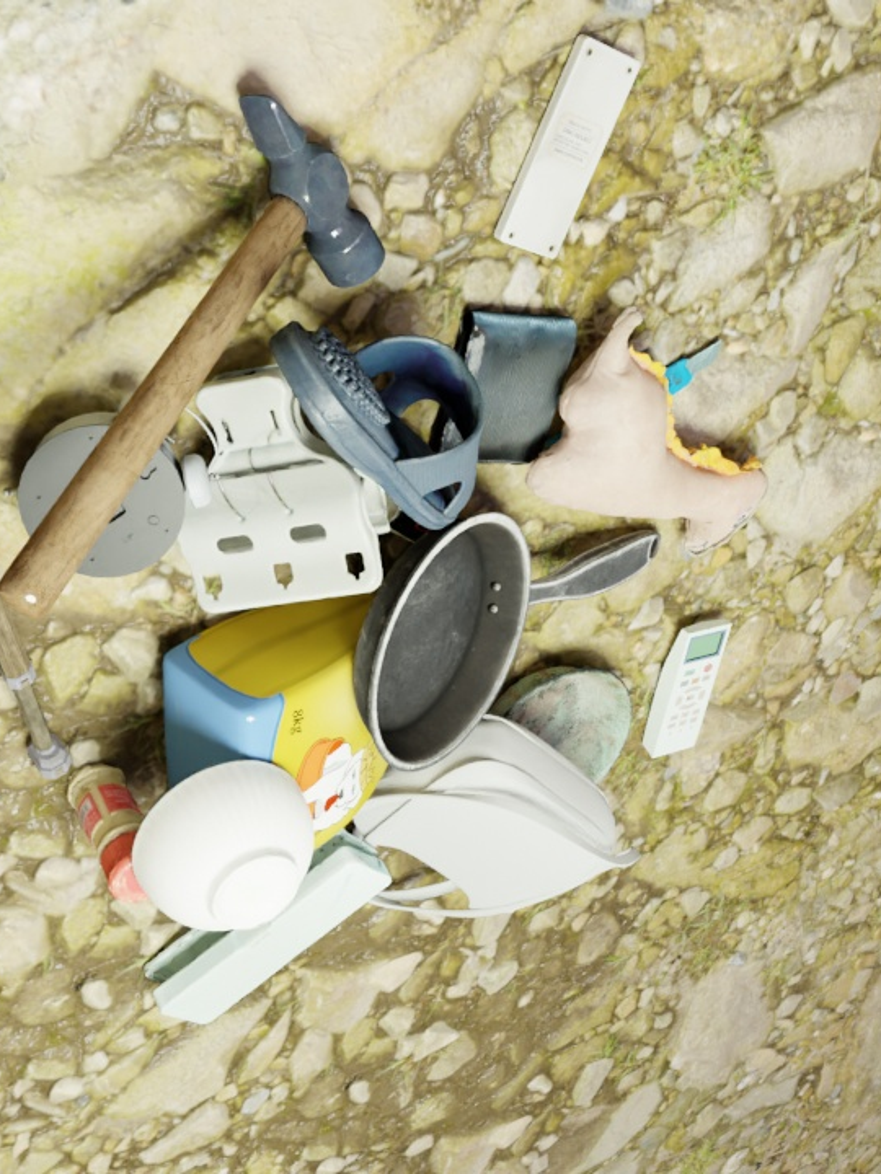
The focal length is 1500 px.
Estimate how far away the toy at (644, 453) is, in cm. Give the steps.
Edges: (579, 367), (715, 547)
True size across the line of sight ≈ 16.8 cm
Size in the image = √((715 - 579)² + (547 - 367)²) = 226 px
Distance = focal length × true size / size in the image = 1500 × 16.8 / 226 = 111.5 cm
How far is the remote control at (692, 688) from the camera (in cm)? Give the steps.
Edges: (704, 620), (664, 756)
True size across the line of sight ≈ 12.5 cm
Size in the image = √((704 - 664)² + (756 - 620)²) = 142 px
Distance = focal length × true size / size in the image = 1500 × 12.5 / 142 = 132.0 cm
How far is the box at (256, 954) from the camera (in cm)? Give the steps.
Edges: (158, 1007), (370, 846)
True size across the line of sight ≈ 20.5 cm
Size in the image = √((370 - 158)² + (1007 - 846)²) = 266 px
Distance = focal length × true size / size in the image = 1500 × 20.5 / 266 = 115.6 cm
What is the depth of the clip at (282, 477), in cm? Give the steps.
Edges: (273, 366), (273, 606)
True size across the line of sight ≈ 14.9 cm
Size in the image = 606 - 366 = 240 px
Distance = focal length × true size / size in the image = 1500 × 14.9 / 240 = 93.1 cm
